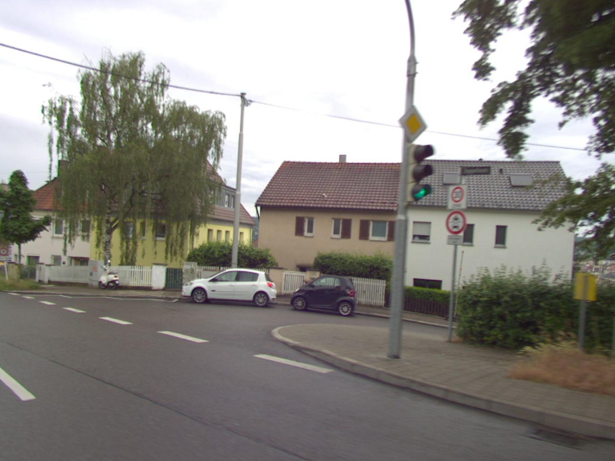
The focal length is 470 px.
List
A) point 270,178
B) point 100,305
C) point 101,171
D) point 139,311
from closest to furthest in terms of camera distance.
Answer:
point 139,311 < point 100,305 < point 101,171 < point 270,178

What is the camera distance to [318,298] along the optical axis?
61.6ft

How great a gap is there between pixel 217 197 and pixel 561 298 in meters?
19.0

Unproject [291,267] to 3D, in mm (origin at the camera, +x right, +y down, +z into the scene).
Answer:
(-927, 2018, 26399)

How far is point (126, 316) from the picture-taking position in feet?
37.3

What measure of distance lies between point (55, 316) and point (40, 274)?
74.1ft

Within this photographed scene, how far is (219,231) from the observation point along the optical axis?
3673 cm

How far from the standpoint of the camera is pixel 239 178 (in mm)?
22146

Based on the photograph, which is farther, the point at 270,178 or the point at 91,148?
the point at 270,178

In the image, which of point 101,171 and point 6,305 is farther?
point 101,171

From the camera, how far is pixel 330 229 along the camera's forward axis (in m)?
26.0

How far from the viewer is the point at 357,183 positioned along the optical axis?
90.6 feet

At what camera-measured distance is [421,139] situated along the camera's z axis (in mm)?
7043

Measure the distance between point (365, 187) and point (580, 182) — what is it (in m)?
14.7

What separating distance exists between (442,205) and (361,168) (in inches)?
252

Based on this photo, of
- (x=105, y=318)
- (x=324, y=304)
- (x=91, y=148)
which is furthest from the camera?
(x=91, y=148)

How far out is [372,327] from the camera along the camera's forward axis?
43.3 feet

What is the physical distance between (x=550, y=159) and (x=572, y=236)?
6.19 metres

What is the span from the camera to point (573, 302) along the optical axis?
9.85m

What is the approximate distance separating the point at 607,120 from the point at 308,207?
16004mm

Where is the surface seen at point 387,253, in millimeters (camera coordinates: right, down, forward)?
(3819, 1082, 22658)

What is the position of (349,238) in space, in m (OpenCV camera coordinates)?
(2.30, 0.42, 25.68)
